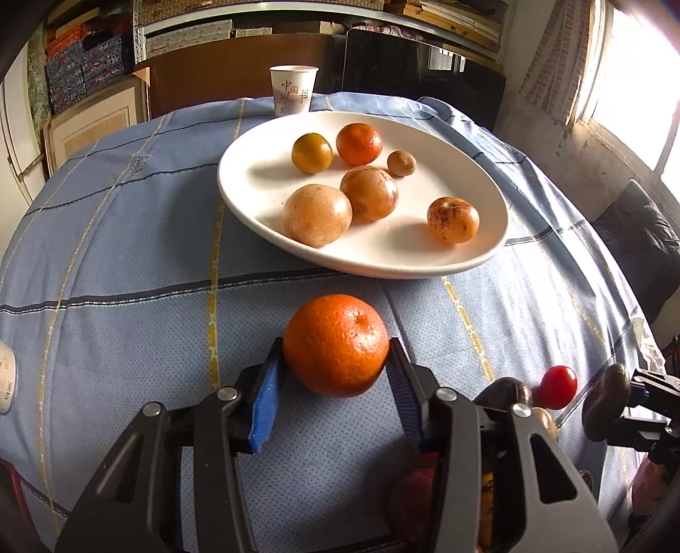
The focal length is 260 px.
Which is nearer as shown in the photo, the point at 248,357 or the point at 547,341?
the point at 248,357

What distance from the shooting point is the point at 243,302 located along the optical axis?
15.1cm

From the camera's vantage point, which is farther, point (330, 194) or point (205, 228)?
point (205, 228)

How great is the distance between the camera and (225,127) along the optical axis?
31.4 cm

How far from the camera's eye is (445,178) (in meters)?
0.256

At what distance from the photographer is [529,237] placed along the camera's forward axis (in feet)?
0.774

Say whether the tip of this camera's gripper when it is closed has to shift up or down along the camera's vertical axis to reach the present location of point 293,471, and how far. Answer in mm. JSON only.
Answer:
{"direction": "down", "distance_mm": 56}

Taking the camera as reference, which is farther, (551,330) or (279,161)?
(279,161)

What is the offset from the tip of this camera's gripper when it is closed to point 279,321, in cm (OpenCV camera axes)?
(-3.2, -1.1, 1.6)

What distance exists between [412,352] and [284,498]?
10.7 centimetres

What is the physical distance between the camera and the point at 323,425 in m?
0.115

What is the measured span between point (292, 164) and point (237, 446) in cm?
24.0

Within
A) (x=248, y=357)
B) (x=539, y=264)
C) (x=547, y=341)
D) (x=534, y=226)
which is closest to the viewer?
(x=248, y=357)

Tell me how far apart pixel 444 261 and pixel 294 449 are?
15.1 cm

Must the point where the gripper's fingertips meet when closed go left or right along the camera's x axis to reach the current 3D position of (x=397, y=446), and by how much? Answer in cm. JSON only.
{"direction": "right", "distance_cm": 3.1}

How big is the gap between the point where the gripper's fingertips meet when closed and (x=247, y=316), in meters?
0.055

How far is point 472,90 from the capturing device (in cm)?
99.9

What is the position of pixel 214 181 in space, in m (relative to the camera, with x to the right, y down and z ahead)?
(-0.119, -0.097, 0.224)

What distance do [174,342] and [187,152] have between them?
0.258 m

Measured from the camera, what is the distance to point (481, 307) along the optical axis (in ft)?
0.556

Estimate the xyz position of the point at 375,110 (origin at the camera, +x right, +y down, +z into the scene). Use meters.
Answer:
(0.074, -0.321, 0.415)

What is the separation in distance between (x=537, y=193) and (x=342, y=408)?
0.411m

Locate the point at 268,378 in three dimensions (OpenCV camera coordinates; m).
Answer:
(-0.025, 0.036, 0.089)

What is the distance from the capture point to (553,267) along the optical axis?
0.695 ft

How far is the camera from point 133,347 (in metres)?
0.121

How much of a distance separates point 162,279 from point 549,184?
536 millimetres

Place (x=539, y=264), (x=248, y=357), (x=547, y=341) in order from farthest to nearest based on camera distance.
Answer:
(x=539, y=264), (x=547, y=341), (x=248, y=357)
